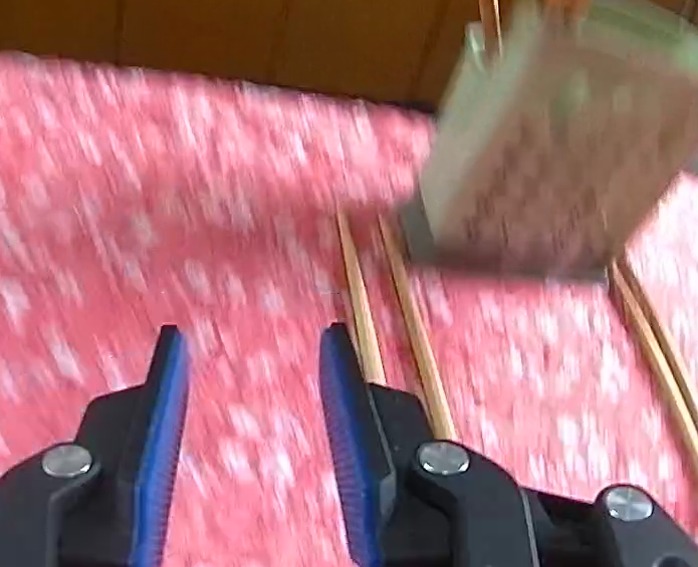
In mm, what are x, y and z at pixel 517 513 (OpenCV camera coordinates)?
(21, 29, 71)

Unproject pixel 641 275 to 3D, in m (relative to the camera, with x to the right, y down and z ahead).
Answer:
(0.192, 0.000, 0.374)

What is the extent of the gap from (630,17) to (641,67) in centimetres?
6.4

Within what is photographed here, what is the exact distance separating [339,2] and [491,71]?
1228mm

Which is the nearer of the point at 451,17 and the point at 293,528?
the point at 293,528

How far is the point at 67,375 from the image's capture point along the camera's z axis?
21.4 cm

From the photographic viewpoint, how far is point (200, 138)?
33.1cm

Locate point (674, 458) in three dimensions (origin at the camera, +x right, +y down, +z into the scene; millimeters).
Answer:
(167, 93, 276)

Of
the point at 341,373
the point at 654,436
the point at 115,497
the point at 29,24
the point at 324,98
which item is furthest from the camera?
the point at 324,98

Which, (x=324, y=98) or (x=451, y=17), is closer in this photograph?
(x=451, y=17)

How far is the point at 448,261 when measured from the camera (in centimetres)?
31.2

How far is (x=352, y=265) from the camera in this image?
0.296 meters

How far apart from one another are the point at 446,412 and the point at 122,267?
152 mm

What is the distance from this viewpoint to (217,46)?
1.358 metres

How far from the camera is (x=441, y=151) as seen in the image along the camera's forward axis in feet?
0.966

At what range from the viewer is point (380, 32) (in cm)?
141.8

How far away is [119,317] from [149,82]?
0.180m

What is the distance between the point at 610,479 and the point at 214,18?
1321mm

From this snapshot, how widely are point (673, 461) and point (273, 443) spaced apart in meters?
0.201

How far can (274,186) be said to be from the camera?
0.324m

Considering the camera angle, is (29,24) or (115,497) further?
(29,24)

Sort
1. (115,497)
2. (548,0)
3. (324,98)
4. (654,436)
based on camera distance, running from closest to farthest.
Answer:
(115,497) → (548,0) → (654,436) → (324,98)

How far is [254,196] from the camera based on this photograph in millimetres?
314
